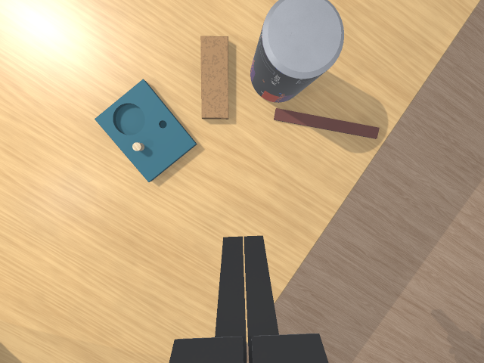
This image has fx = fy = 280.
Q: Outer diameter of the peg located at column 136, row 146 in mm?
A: 9
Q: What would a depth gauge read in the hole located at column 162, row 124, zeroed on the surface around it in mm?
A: 8
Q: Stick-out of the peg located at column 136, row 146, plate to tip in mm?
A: 13
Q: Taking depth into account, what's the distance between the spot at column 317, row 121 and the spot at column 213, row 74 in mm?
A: 136
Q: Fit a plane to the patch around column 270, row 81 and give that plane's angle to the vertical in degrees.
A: 0
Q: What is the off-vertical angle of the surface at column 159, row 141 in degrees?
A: 90
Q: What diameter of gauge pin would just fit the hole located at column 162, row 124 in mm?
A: 9
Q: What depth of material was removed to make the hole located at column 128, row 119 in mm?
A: 8
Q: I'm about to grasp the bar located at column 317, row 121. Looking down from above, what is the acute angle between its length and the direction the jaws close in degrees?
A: 12
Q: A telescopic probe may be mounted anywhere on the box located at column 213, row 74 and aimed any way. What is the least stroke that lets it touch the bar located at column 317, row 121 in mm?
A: 55
